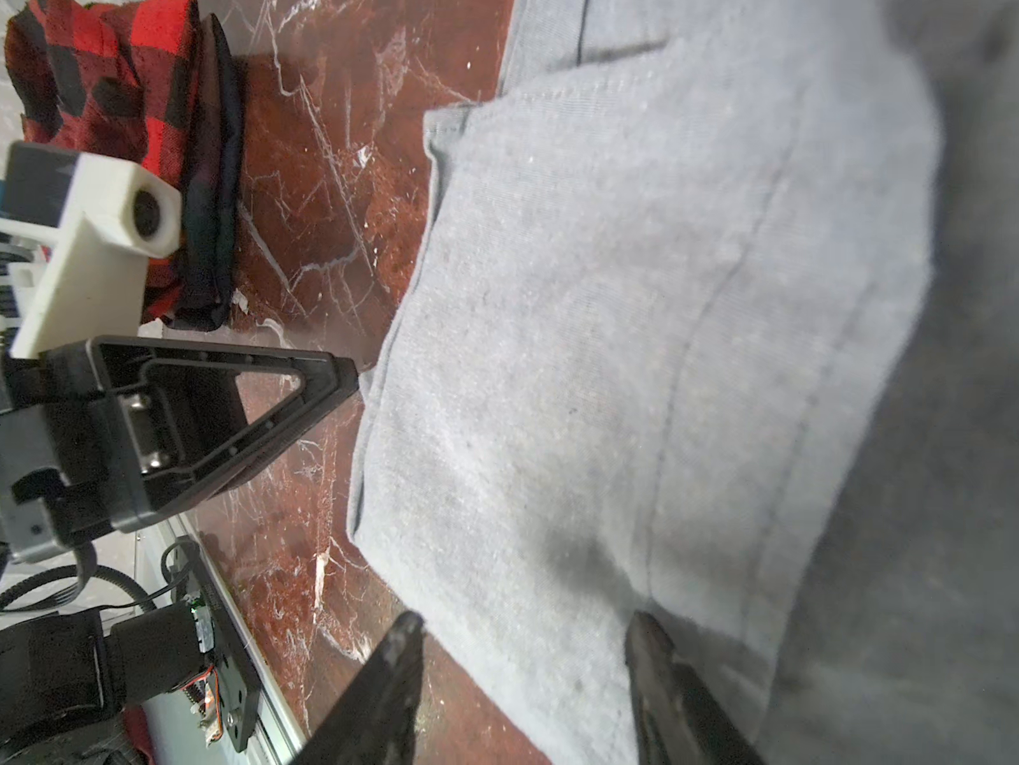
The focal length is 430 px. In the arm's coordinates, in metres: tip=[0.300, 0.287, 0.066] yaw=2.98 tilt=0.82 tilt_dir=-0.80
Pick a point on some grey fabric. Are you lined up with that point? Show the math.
Grey fabric: pixel (647, 338)
Going straight down, the gripper lands at: (571, 591)
Error right in the image ≈ 0.024 m
Error up in the image ≈ 0.060 m
Image right, in the arm's axes = (cos(yaw), sin(yaw)) = (cos(2.98), sin(2.98)) = (-0.987, 0.161)
Image up, in the arm's axes = (-sin(yaw), cos(yaw)) = (-0.161, -0.987)
Move = error right · image right + error up · image up = 0.024 · (-0.987, 0.161) + 0.060 · (-0.161, -0.987) = (-0.033, -0.055) m
Target = tip + move = (0.300, 0.287) + (-0.033, -0.055) = (0.267, 0.232) m
Length of the move = √((-0.033)² + (-0.055)²) = 0.064 m
Lined up (within 0.02 m)? 0.064 ≥ 0.02, so no
